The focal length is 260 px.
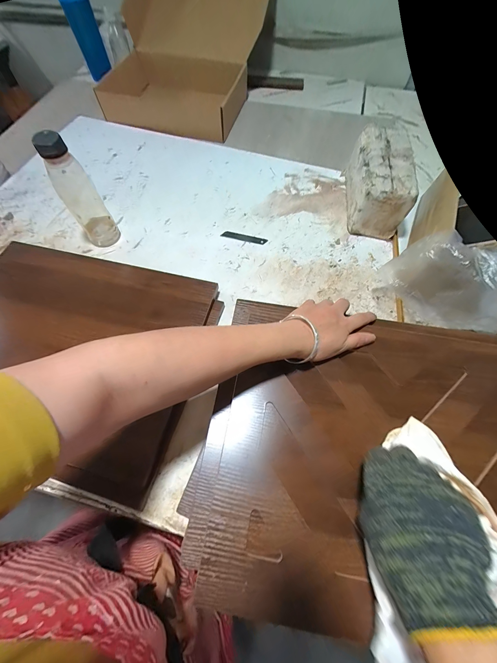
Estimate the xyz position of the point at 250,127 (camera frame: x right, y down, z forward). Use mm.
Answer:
(5, -619, 782)

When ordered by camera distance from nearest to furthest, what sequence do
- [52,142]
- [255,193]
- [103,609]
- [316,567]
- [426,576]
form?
[103,609]
[426,576]
[316,567]
[52,142]
[255,193]

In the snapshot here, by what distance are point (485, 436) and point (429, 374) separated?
9.0 cm

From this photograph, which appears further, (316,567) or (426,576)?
(316,567)

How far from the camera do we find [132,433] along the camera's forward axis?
1.155ft

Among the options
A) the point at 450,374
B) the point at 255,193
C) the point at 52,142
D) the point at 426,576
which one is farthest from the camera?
the point at 255,193

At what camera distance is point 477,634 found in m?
0.160

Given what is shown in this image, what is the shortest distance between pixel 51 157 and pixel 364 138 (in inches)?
23.46

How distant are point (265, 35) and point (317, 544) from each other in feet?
4.265

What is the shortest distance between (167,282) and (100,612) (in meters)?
0.416

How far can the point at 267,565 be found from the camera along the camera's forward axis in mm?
255

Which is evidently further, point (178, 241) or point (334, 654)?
point (334, 654)

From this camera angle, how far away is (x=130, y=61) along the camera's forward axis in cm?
72.6

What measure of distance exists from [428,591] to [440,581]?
0.41 inches

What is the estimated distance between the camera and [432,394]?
13.19 inches

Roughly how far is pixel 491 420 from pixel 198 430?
384 millimetres

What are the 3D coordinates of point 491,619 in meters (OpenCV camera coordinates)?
(0.155, 0.184, 0.165)

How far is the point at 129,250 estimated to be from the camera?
1.815 feet

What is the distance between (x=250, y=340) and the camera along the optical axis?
277mm

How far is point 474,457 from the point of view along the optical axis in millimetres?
302

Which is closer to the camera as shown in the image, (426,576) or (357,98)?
(426,576)

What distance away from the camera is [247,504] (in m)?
0.277

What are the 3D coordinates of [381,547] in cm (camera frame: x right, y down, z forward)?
(10.7, 17.5, 20.8)
